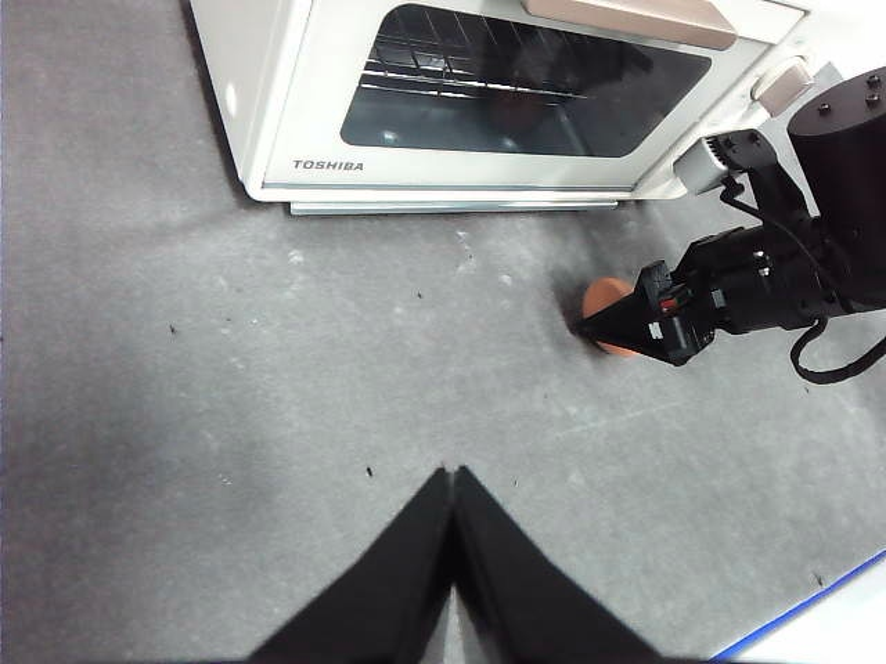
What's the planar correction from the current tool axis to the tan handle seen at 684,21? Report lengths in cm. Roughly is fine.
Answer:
11 centimeters to the right, 10 centimeters up
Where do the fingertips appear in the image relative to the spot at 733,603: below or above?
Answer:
Above
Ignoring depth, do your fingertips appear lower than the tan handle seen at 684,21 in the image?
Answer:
Yes
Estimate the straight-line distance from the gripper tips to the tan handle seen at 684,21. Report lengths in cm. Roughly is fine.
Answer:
About 27 centimeters
